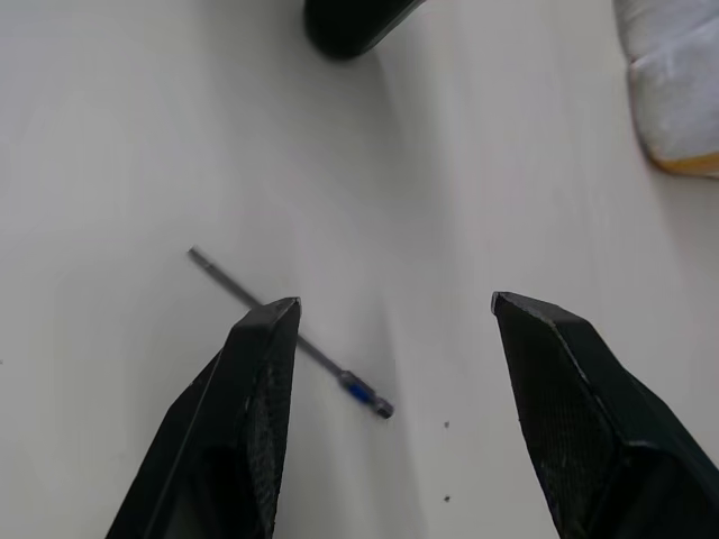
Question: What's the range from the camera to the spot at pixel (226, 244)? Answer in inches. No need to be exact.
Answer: Around 6 in.

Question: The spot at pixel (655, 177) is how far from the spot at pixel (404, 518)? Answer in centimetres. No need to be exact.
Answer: Around 30 cm, point to point.

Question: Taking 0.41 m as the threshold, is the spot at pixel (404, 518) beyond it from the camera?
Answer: no

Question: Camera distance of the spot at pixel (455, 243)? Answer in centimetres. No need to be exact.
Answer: It's about 21 cm away.

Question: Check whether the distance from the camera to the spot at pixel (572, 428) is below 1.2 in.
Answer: no

